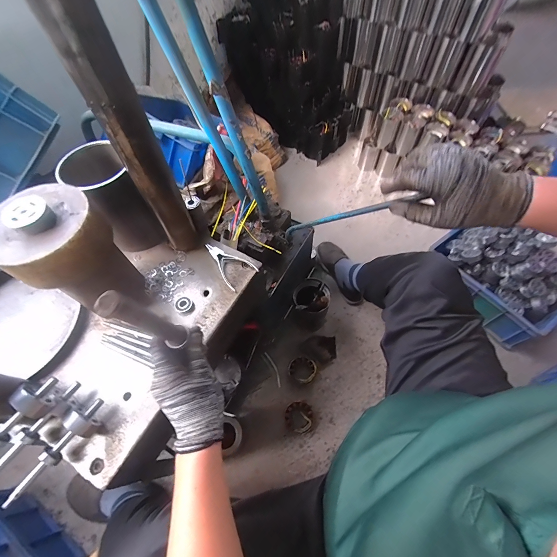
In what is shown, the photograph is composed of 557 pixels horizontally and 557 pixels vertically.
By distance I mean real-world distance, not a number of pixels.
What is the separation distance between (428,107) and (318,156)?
49.6 centimetres

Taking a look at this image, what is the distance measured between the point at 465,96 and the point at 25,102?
1481 millimetres

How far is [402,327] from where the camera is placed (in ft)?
1.766

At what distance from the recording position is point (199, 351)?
1.243ft

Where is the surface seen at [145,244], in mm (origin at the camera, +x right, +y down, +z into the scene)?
(-289, -74, 614)

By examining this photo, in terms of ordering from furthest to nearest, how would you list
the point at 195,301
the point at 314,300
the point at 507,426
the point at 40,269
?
the point at 314,300 → the point at 195,301 → the point at 40,269 → the point at 507,426

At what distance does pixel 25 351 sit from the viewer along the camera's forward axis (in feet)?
1.662

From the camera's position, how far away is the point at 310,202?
51.34 inches

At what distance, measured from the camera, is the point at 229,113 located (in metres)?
0.508

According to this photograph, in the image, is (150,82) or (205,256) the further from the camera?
(150,82)

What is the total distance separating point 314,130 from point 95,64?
117.8 cm

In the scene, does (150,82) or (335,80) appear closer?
(150,82)

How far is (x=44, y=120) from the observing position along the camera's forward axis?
0.551m

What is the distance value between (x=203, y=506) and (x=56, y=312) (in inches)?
17.76

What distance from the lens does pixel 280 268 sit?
0.812 m

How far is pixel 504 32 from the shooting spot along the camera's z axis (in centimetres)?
102.9

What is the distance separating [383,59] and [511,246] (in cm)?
97.2

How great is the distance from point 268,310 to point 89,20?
0.786 meters

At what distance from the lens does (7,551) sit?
59.2cm

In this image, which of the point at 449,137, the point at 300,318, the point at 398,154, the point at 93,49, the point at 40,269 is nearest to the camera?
the point at 93,49

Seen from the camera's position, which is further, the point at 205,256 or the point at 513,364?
the point at 513,364

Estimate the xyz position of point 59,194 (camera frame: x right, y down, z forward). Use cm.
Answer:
(-32.5, -12.4, 41.9)

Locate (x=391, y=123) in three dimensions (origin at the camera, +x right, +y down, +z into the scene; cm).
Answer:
(48.7, -66.7, 121.2)
